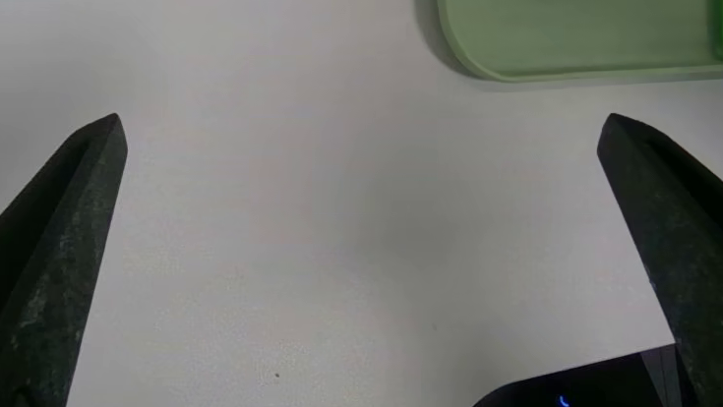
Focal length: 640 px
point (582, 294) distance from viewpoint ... 337 mm.
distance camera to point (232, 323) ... 269 mm.
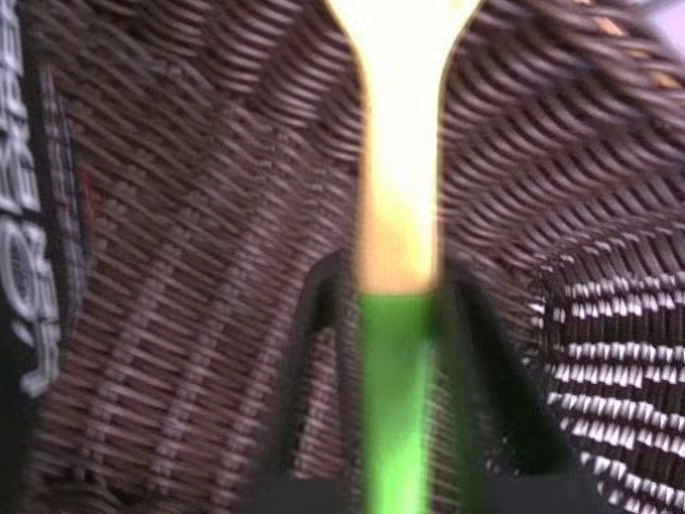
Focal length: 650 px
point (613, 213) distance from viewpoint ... 208 mm.
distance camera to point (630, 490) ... 207 mm.
